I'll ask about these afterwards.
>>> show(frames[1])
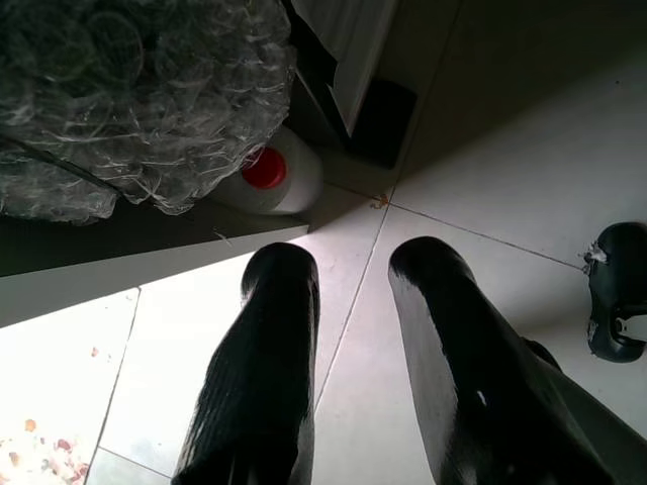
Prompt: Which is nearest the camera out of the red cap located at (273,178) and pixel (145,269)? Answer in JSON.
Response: {"estimate": "pixel (145,269)"}

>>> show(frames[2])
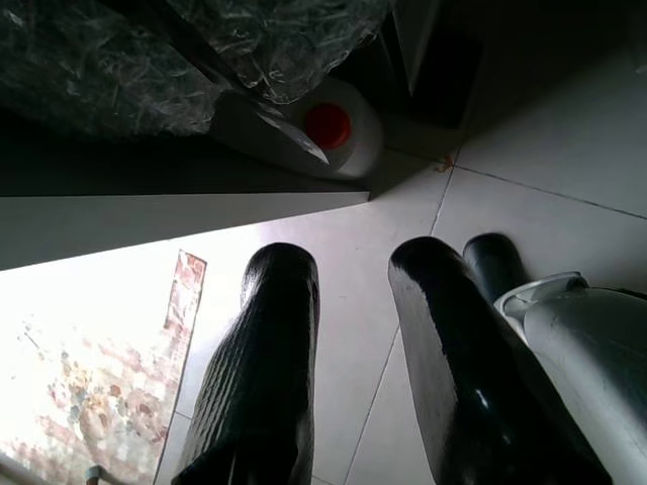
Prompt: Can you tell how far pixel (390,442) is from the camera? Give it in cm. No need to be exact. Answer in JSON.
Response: {"estimate_cm": 69}

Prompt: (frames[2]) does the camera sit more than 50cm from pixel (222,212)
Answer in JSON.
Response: {"estimate": false}

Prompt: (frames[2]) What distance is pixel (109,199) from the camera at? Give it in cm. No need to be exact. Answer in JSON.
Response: {"estimate_cm": 12}

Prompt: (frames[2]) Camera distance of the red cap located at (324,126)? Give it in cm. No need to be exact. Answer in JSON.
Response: {"estimate_cm": 40}

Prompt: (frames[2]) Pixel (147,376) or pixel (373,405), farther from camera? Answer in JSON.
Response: {"estimate": "pixel (147,376)"}

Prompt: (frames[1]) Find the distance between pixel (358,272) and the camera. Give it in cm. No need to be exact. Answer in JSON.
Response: {"estimate_cm": 65}

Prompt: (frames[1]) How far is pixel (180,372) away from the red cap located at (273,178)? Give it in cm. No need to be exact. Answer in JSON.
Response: {"estimate_cm": 47}

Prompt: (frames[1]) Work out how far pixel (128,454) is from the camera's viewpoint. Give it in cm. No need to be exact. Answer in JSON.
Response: {"estimate_cm": 75}

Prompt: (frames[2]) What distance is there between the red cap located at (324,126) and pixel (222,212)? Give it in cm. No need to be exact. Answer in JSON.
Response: {"estimate_cm": 23}

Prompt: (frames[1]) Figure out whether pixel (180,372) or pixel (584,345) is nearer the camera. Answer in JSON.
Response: {"estimate": "pixel (584,345)"}

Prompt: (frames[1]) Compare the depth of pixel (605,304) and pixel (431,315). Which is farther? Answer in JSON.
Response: {"estimate": "pixel (605,304)"}

